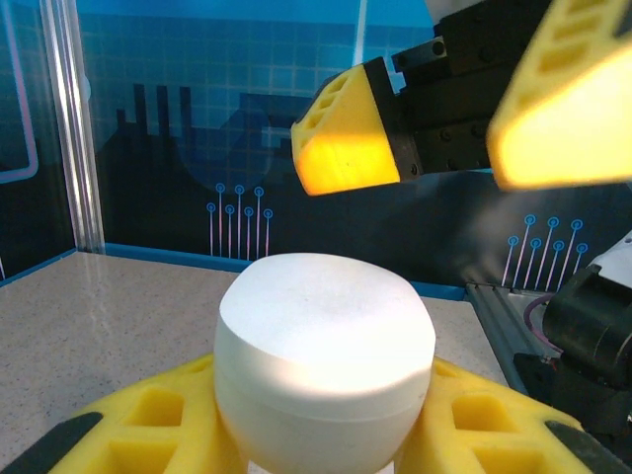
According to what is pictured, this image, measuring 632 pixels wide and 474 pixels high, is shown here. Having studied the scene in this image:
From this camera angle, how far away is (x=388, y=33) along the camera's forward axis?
0.582 meters

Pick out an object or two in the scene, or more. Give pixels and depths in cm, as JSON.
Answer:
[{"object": "rounded white case", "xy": [326, 346], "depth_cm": 5.5}]

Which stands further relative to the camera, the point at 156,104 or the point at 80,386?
the point at 156,104

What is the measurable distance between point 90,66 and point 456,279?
0.749 meters

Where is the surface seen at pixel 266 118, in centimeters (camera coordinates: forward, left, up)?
(65.1, 8.4, 19.9)

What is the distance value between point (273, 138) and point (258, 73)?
0.107m

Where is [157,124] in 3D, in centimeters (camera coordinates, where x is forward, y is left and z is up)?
(68.4, 28.3, 19.9)

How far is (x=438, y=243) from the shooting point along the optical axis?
0.669 meters

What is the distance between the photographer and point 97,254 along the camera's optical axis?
74.8cm

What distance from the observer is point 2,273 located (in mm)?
606

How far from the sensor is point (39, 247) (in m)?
0.671

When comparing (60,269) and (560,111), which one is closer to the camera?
(560,111)

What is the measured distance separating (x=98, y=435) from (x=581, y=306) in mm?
383

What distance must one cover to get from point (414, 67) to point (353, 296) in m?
0.157

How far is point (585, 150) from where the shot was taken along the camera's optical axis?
8.8 cm

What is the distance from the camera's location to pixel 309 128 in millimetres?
166

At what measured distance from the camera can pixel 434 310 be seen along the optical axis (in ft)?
1.902
